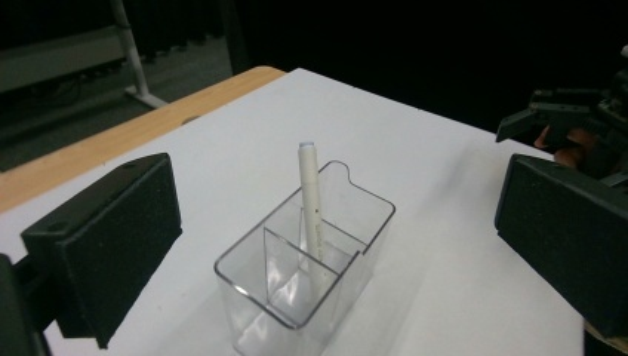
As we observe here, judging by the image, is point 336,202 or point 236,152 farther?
point 236,152

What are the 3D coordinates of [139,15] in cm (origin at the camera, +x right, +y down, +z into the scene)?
(-115.6, -107.9, 211.6)

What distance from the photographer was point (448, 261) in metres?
0.317

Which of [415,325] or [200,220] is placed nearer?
[415,325]

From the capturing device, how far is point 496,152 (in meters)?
0.465

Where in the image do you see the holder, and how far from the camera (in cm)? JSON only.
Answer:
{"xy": [296, 289], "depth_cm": 27.6}

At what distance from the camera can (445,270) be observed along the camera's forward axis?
1.013 ft

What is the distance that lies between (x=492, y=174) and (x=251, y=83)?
448 millimetres

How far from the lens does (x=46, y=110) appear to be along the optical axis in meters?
1.696

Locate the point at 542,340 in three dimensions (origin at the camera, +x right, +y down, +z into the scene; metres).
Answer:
(0.188, 0.133, 0.263)

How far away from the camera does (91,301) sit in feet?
0.193

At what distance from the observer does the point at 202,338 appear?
24.8cm

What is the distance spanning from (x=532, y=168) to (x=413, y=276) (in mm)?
249

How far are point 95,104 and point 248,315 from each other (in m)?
2.020

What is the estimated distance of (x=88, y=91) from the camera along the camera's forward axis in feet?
6.146

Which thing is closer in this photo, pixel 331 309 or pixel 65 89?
pixel 331 309

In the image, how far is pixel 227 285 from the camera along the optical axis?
0.179 metres

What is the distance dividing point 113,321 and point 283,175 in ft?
1.111
